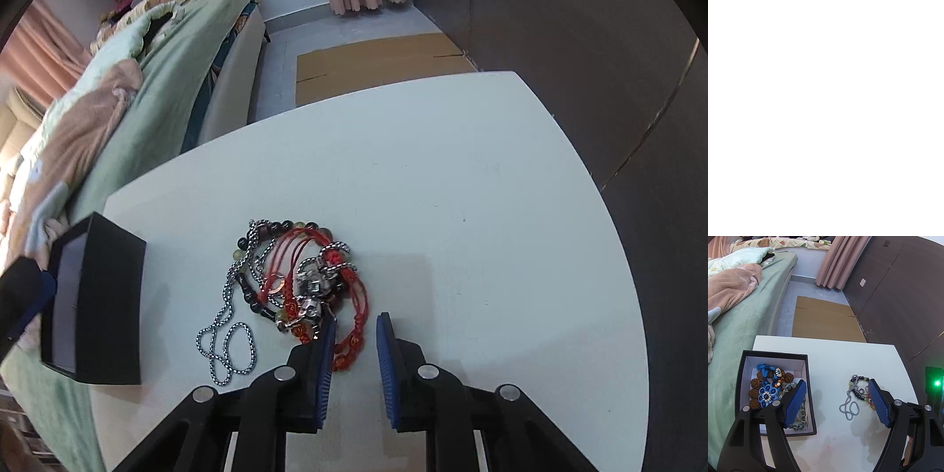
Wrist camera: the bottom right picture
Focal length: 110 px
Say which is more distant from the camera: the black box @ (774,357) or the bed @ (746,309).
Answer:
the bed
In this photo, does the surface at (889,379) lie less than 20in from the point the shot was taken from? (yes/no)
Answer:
yes
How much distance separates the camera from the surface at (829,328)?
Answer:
996mm
